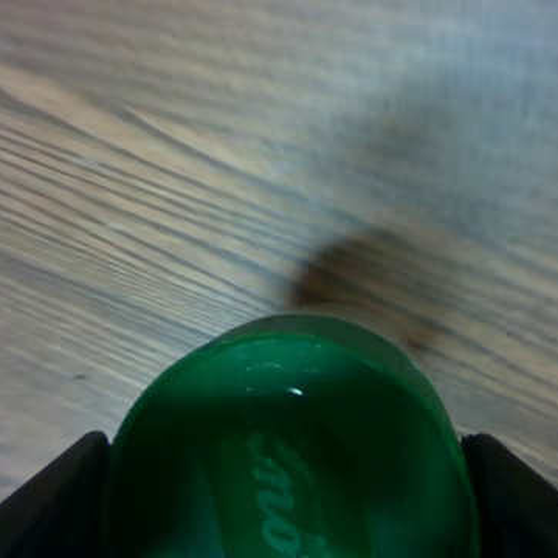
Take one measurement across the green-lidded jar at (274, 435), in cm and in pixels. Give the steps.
Physical span ≈ 5.4 cm
Edge pixels: (118, 435), (454, 435)
Apparent span = 454 − 118 = 336 px
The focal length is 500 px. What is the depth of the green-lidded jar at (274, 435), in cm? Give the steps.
Distance from the camera = focal length × physical span / apparent span = 500 × 5.4 / 336 = 8.0 cm
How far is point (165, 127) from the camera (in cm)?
18.5
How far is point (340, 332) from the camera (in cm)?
9.0
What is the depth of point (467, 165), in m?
0.169
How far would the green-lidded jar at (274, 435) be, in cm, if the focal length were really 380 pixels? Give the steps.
Distance from the camera = focal length × physical span / apparent span = 380 × 5.4 / 336 = 6.1 cm
